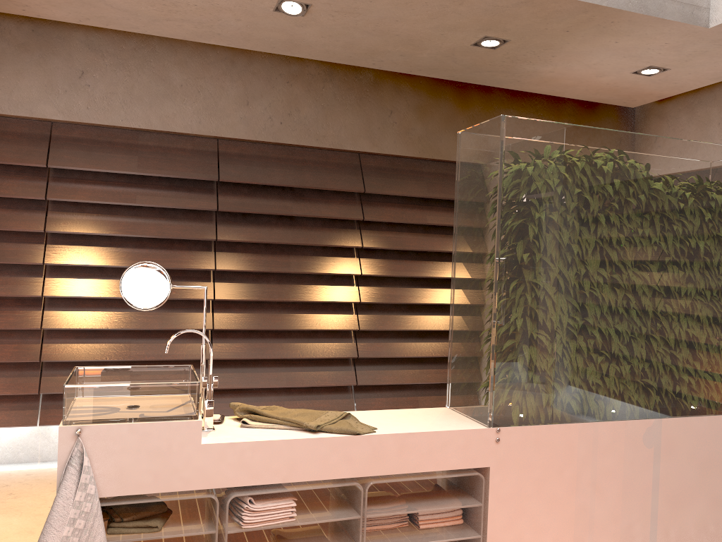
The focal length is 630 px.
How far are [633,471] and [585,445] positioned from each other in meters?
0.28

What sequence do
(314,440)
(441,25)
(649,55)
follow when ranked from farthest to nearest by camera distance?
(649,55) → (441,25) → (314,440)

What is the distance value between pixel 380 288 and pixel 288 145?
1.17 m

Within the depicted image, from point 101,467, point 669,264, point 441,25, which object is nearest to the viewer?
point 101,467

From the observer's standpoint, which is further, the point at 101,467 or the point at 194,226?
the point at 194,226

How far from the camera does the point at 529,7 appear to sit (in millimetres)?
3049

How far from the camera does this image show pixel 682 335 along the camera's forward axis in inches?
107

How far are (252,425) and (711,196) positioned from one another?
217cm

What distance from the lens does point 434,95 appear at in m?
4.52

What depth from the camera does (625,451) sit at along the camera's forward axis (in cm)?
262

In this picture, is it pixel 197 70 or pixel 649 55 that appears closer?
pixel 649 55

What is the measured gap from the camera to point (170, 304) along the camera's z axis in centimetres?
396

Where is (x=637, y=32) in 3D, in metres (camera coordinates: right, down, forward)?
(1.46, -1.26, 3.31)

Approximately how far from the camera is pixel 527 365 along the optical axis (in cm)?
245

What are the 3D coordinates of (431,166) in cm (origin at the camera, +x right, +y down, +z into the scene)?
(51, -76, 458)

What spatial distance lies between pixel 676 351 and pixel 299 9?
7.97ft

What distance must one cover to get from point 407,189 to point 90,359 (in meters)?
2.33

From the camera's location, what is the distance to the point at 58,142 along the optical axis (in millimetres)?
3725

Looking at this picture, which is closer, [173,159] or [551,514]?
[551,514]

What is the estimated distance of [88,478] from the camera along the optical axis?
1.90 metres

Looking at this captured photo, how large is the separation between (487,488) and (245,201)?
95.4 inches

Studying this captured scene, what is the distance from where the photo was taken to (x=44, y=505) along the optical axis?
3.00 m

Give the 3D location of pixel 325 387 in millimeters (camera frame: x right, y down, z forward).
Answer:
(-246, 805, 4314)
